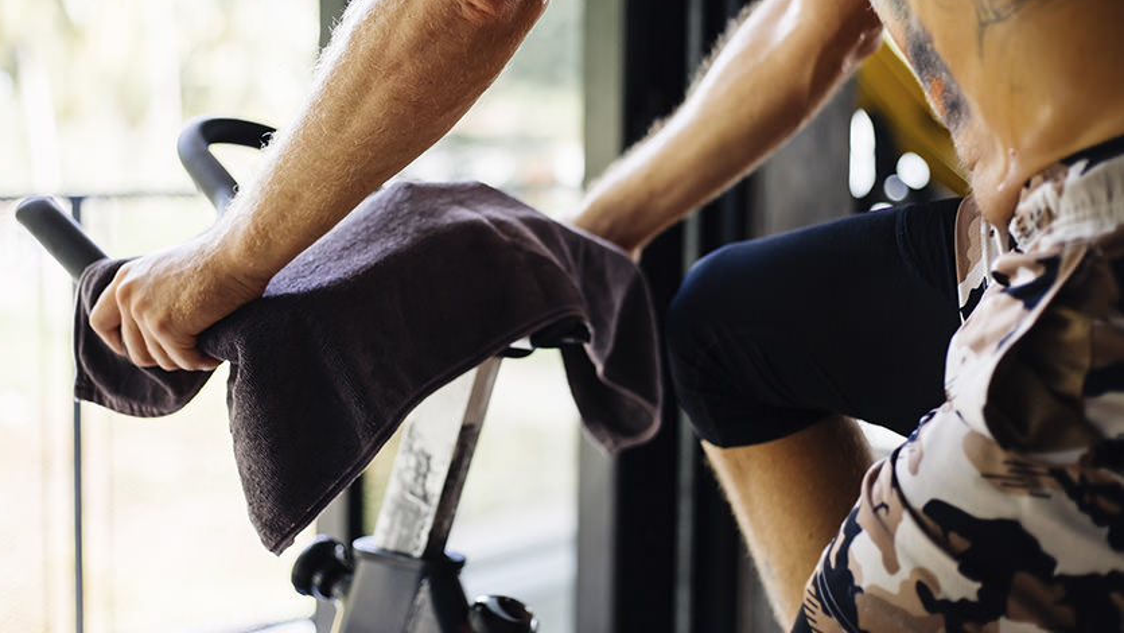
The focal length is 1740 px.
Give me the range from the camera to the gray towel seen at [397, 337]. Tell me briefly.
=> I'd estimate 4.8 feet.
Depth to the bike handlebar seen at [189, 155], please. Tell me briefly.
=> Roughly 5.3 feet from the viewpoint.
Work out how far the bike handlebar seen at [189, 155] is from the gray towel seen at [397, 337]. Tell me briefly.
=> Somewhere around 1.0 feet.
